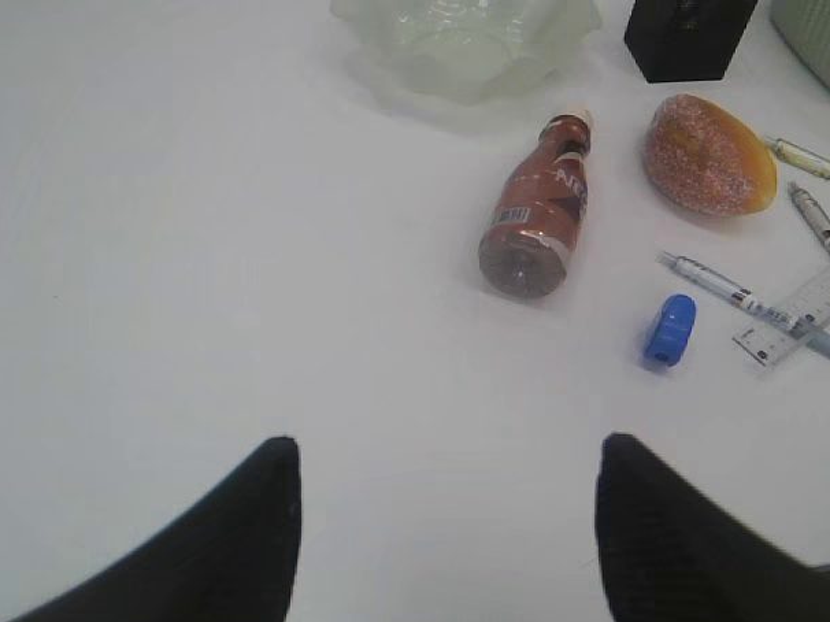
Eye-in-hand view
Input: Quick one: left or right to line the gripper up with the ruler near 826,295?
[A] right
[B] left
Output: [A] right
Input: Which side of the image would the ruler near 826,295 move toward on its way to the bottle near 527,245, the left or the right?
[A] right
[B] left
Output: [B] left
Input: which direction does the bottle near 527,245 need to be dragged to reach the blue pencil sharpener near 669,336, right or left?
[A] right
[B] left
Output: [A] right
Input: Moving the gripper 0.2 m ahead, are its fingertips carried past the ruler near 826,295?
[A] Yes
[B] No
Output: [B] No
